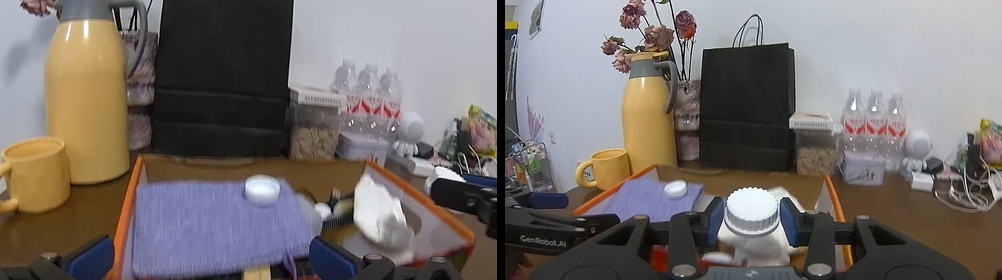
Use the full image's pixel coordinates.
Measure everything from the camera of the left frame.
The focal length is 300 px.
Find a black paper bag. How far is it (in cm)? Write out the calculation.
Location: (224, 74)
Opposite edges: (155, 71), (287, 79)
Apparent size = √((287 − 155)² + (79 − 71)²) = 132 px
Real size ≈ 25.3 cm
Distance = focal length × real size ÷ apparent size = 300 × 25.3 ÷ 132 = 57.5 cm
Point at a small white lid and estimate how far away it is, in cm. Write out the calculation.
Location: (262, 191)
Opposite edges: (244, 190), (280, 190)
Apparent size = 280 − 244 = 36 px
Real size ≈ 3.1 cm
Distance = focal length × real size ÷ apparent size = 300 × 3.1 ÷ 36 = 25.8 cm
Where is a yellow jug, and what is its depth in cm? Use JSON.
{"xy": [88, 102], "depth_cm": 40.2}
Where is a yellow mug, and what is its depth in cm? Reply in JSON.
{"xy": [31, 175], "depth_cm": 32.8}
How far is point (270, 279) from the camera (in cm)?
21.4
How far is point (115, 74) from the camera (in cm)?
42.0
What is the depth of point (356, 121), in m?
0.628
